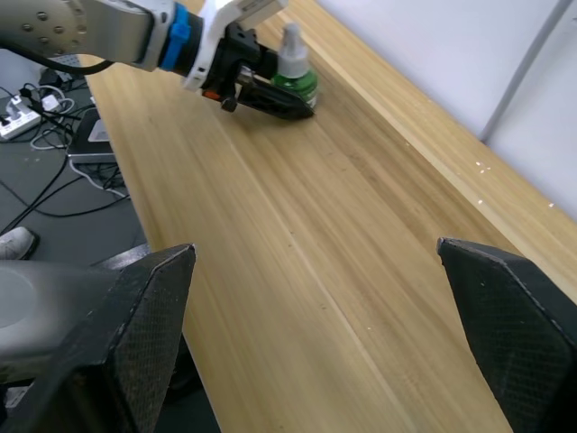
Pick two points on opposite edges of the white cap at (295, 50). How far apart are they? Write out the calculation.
True size: about 2.6 cm
Endpoints: (279, 50), (307, 50)
Apparent size = 307 - 279 = 28 px
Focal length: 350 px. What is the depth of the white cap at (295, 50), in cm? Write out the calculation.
Depth = focal length * true size / apparent size = 350 * 2.6 / 28 = 32.5 cm
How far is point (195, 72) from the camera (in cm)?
28.2
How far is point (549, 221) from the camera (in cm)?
26.8
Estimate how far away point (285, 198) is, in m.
0.289
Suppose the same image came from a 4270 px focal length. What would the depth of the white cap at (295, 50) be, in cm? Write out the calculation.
Depth = focal length * true size / apparent size = 4270 * 2.6 / 28 = 396.5 cm
